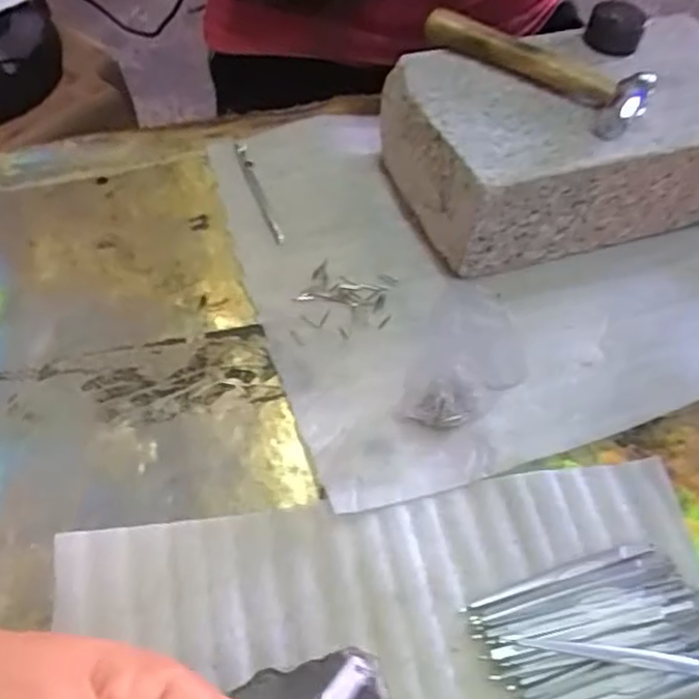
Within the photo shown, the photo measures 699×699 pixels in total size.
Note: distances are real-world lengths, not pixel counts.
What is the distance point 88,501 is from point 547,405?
258 millimetres

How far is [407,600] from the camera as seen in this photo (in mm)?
330

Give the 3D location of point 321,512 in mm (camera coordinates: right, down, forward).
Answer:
(-14, 84, 352)

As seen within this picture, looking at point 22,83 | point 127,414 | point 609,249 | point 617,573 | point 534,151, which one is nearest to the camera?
point 617,573

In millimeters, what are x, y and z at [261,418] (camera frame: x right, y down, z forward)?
(-50, 39, 388)

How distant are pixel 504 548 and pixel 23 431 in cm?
26.4

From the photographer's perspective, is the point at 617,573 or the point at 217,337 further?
the point at 217,337

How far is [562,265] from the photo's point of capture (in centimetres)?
48.3

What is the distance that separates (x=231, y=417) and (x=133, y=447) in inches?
2.20

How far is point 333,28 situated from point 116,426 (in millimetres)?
451

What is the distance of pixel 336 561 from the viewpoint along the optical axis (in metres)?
0.338

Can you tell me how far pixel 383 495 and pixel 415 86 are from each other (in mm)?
260

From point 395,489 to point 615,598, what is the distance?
0.118 m

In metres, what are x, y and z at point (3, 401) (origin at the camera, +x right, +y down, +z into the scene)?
(-0.193, 0.029, 0.380)

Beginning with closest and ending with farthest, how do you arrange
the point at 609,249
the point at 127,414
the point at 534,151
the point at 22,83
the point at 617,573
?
the point at 617,573 < the point at 127,414 < the point at 534,151 < the point at 609,249 < the point at 22,83

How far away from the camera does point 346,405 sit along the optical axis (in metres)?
0.393

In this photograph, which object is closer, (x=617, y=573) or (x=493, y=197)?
(x=617, y=573)

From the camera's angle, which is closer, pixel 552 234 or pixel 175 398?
pixel 175 398

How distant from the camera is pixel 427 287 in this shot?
0.454 meters

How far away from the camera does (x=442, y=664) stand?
12.31 inches

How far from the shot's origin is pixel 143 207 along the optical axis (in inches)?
18.90

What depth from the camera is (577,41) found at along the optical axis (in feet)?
1.653

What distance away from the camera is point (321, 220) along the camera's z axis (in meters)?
0.493
